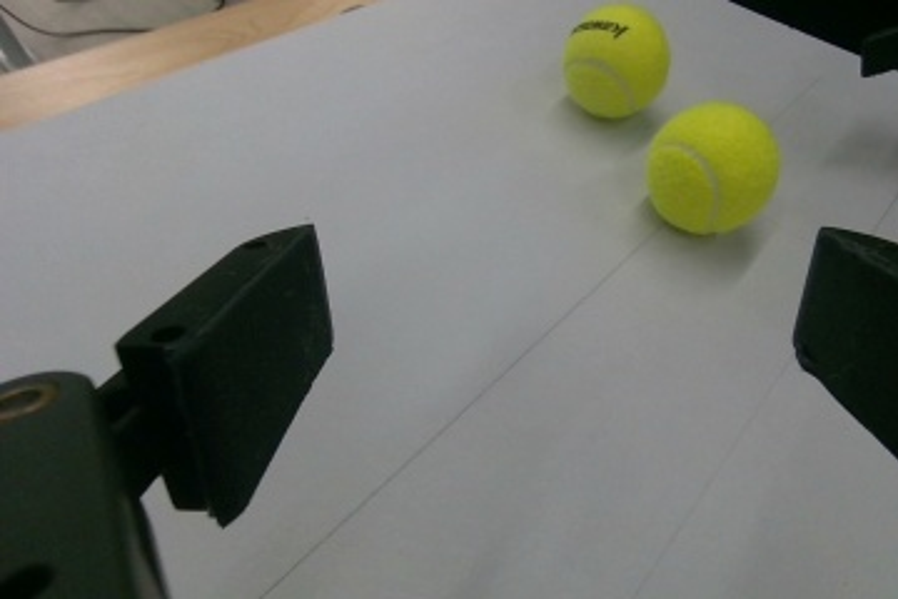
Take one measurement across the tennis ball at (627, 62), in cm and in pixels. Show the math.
True size ≈ 6.3 cm
Endpoints: (564, 62), (669, 62)
Size in pixels = 669 - 564 = 105 px
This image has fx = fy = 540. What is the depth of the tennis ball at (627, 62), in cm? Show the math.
Depth = focal length × true size / size in pixels = 540 × 6.3 / 105 = 32.4 cm
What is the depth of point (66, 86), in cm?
36.2
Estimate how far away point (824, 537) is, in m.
0.203
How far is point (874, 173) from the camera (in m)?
0.354
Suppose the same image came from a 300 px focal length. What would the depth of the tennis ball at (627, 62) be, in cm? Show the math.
Depth = focal length × true size / size in pixels = 300 × 6.3 / 105 = 18.0 cm
